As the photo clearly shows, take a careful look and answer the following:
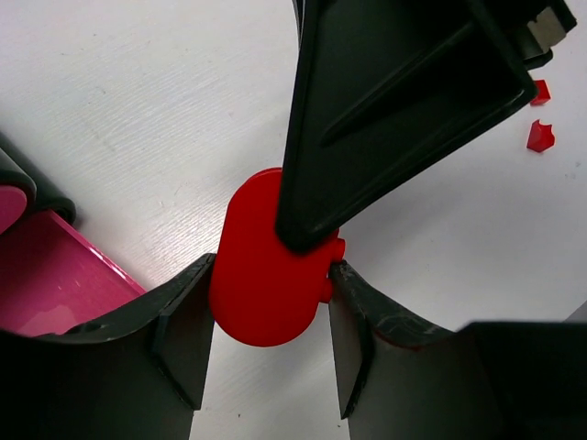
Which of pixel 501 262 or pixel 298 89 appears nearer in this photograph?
pixel 298 89

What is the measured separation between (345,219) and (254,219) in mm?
30

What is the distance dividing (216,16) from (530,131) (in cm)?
36.0

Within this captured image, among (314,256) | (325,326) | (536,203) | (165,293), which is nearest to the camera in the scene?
(165,293)

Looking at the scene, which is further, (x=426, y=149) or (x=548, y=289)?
(x=548, y=289)

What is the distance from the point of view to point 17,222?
25.8 cm

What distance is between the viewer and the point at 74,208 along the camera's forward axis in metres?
0.304

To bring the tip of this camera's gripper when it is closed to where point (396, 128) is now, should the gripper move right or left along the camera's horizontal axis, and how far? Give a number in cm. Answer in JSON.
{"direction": "right", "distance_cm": 3.7}

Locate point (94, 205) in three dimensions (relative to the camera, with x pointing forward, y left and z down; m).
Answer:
(0.328, 0.176, -0.016)

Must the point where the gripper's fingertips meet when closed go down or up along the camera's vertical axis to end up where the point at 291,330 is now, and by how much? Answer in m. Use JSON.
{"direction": "down", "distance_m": 0.021}

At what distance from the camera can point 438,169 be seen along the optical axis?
366mm

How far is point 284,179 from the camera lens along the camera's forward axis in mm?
111

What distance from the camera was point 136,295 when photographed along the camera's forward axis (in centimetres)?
30.9

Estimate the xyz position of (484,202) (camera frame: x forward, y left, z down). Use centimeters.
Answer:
(36.2, -20.1, -2.2)

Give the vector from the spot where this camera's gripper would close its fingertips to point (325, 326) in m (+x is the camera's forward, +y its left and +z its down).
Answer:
(0.173, -0.040, 0.076)

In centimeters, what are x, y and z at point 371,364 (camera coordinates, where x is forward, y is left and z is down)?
(7.0, -1.7, 2.7)

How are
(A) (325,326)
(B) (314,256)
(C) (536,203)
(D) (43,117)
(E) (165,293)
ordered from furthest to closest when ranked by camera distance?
(C) (536,203), (D) (43,117), (A) (325,326), (B) (314,256), (E) (165,293)

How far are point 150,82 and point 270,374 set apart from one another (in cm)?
30.3

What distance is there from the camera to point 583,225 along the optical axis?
0.366 m

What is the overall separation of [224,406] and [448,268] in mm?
240

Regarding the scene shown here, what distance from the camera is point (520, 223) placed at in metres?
0.360

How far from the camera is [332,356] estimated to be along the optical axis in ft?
1.040

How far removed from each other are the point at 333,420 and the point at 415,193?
22.3 cm

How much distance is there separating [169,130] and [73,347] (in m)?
0.333

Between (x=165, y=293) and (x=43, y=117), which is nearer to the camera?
(x=165, y=293)

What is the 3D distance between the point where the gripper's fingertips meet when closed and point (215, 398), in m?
0.207

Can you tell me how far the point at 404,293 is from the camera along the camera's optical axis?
335 millimetres
